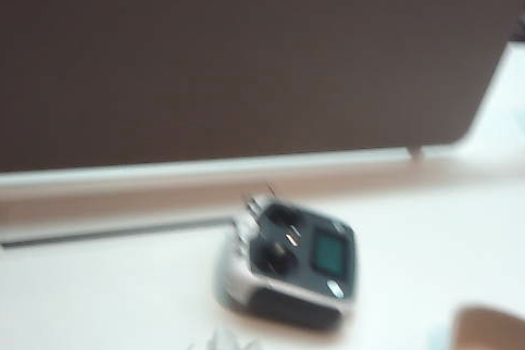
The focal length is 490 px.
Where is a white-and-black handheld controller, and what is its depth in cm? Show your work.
Location: (291, 265)
Edge pixels: (231, 247), (356, 276)
Span in the image = sqrt((356 - 231)**2 + (276 - 247)**2) = 128 px
Real span ~ 14.4 cm
Distance = focal length * real span / span in the image = 490 * 14.4 / 128 = 55.1 cm
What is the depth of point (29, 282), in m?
0.537
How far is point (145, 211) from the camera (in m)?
0.669
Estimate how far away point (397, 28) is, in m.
0.703
